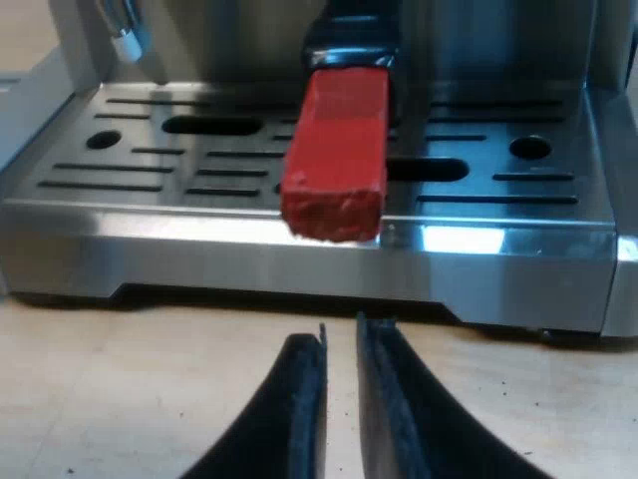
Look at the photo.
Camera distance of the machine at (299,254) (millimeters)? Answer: From the viewpoint of this photo, the machine at (299,254) is 258 mm away.
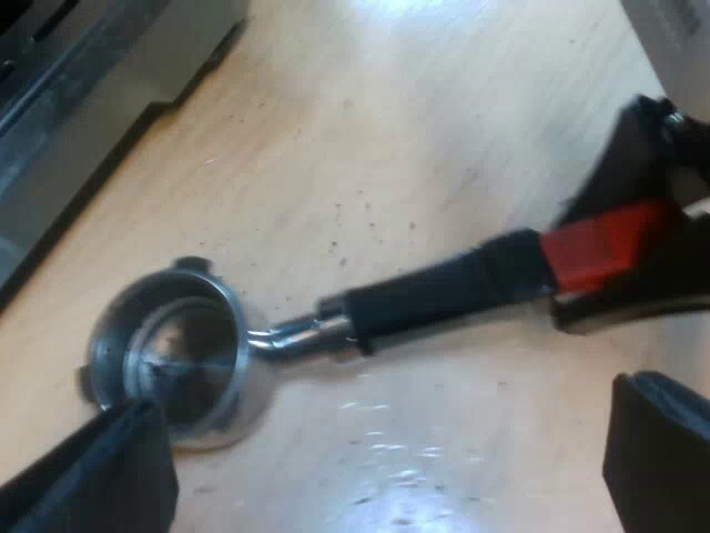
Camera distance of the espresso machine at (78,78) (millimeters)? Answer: From the viewpoint of this photo, the espresso machine at (78,78) is 257 mm away.
